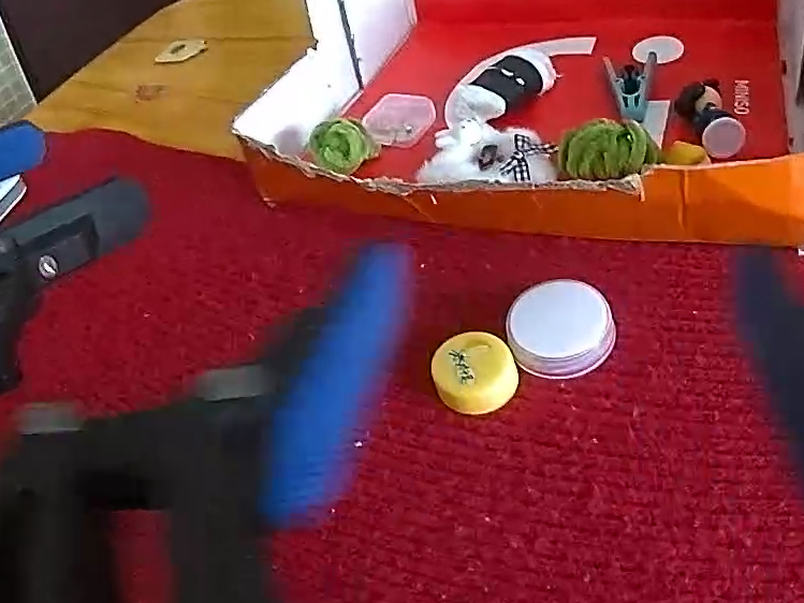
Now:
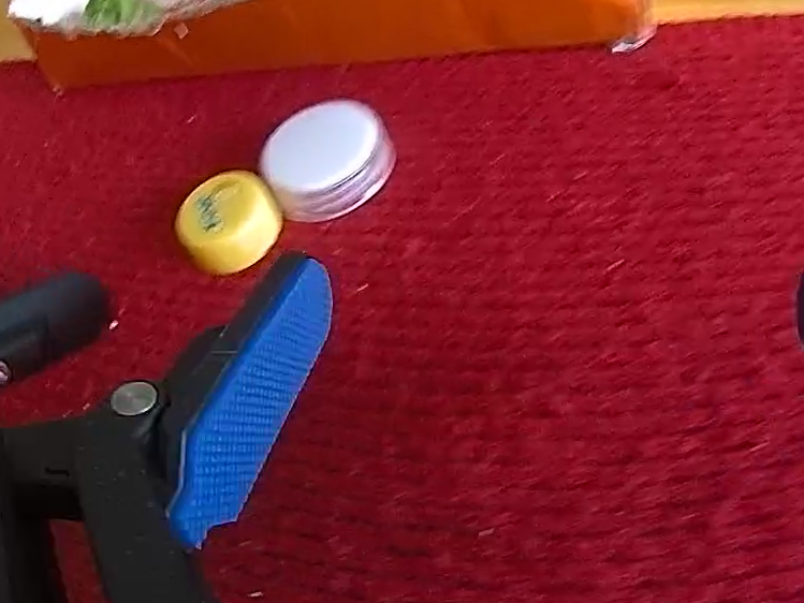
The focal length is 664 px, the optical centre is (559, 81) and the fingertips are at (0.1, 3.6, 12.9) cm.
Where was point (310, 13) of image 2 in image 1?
[556, 204]
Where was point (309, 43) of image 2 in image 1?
[543, 220]
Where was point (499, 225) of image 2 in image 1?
[705, 401]
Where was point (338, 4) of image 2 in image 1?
[584, 203]
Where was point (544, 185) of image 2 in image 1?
[740, 370]
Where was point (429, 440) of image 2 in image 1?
[649, 558]
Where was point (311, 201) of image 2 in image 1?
[549, 363]
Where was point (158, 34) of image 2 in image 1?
[407, 196]
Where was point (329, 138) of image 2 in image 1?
[568, 314]
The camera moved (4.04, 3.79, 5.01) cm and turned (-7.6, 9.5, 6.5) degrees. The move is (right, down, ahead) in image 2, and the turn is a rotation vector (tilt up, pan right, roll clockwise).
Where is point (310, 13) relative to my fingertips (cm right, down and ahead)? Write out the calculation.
In image 1: (556, 204)
Lens distortion: too large to triangulate
Estimated depth ~ 20.4 cm
Right of the camera ~ -8.1 cm
Down from the camera ~ -2.2 cm
Offset = (right, down, depth) - fingertips = (-8.1, -2.2, 20.4) - (0.1, 3.6, 12.9) = (-8.2, -5.8, 7.5) cm
Between the fingers? no
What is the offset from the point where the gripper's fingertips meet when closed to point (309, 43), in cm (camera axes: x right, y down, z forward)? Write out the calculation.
In image 1: (543, 220)
Lens distortion: too large to triangulate
Estimated depth ~ 22.3 cm
Right of the camera ~ -8.8 cm
Down from the camera ~ -1.4 cm
Offset = (right, down, depth) - fingertips = (-8.8, -1.4, 22.3) - (0.1, 3.6, 12.9) = (-8.9, -5.0, 9.4) cm
Between the fingers? no
